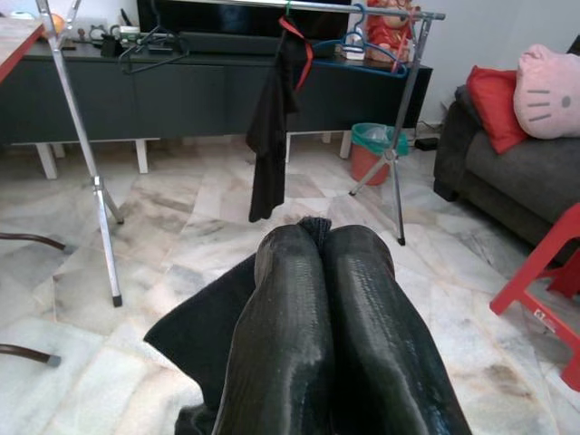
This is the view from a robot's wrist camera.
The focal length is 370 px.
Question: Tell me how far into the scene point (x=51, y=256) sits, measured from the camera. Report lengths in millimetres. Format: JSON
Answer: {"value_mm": 1207}

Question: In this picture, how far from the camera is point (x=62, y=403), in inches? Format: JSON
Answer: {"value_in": 32.7}

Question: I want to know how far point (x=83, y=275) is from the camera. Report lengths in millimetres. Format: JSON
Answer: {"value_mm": 1153}

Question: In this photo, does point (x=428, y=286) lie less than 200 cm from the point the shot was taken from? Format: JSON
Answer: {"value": true}

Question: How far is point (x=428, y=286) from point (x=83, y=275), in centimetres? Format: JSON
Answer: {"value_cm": 113.9}

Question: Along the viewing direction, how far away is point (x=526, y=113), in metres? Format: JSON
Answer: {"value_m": 1.370}

